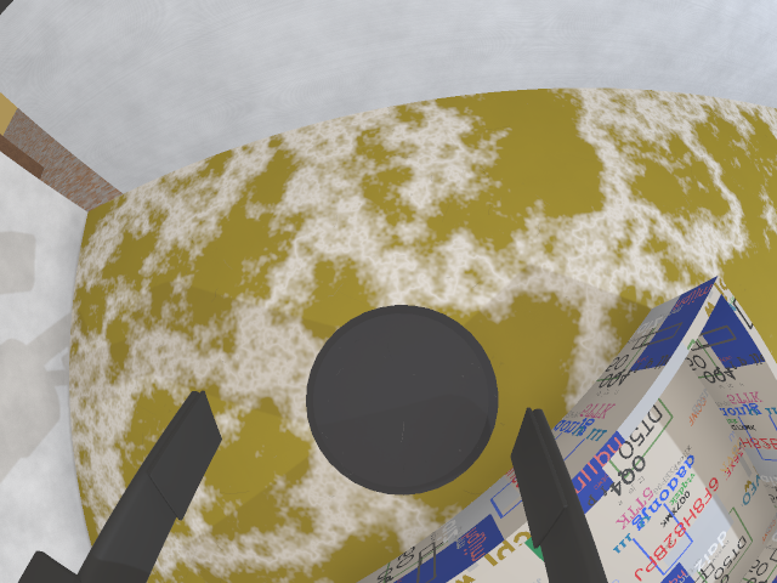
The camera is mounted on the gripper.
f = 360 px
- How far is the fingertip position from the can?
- 18 mm
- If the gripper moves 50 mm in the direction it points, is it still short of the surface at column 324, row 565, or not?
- no
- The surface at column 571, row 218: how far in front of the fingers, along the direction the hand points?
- 184 mm
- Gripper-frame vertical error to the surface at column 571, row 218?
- 30 mm up
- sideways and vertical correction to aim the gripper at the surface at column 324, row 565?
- 38 mm left, then 179 mm down
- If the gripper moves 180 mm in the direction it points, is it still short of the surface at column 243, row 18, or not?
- yes
